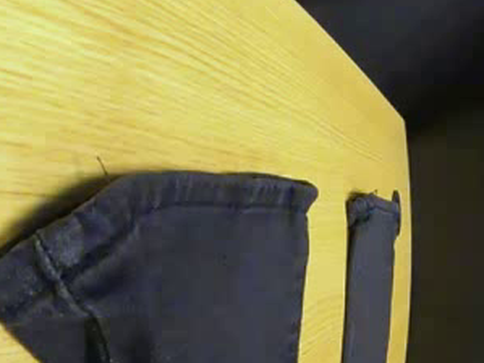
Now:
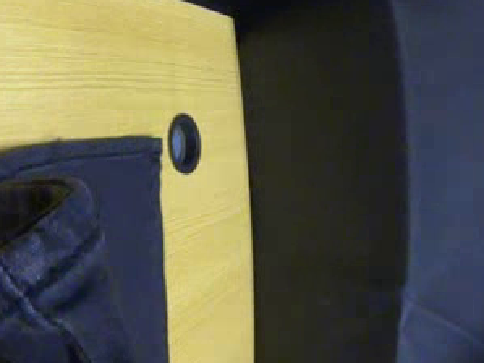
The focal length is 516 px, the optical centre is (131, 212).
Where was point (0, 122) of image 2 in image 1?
[354, 172]
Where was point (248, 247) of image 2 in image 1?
[412, 299]
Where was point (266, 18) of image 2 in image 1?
[430, 124]
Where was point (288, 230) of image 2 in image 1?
[446, 285]
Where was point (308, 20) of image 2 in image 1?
[462, 127]
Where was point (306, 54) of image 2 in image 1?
[466, 148]
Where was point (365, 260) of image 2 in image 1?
out of view
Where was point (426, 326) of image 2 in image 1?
out of view
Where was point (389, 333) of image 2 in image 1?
out of view
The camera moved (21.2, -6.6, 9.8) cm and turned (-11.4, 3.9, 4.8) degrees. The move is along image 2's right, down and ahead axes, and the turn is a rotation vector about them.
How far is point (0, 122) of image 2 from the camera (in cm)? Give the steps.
Same point in image 1: (354, 172)
Lens distortion: too large to triangulate
Depth ~ 27.1 cm
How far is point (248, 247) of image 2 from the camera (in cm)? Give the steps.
Same point in image 1: (412, 299)
Lens distortion: too large to triangulate
Depth ~ 55.7 cm
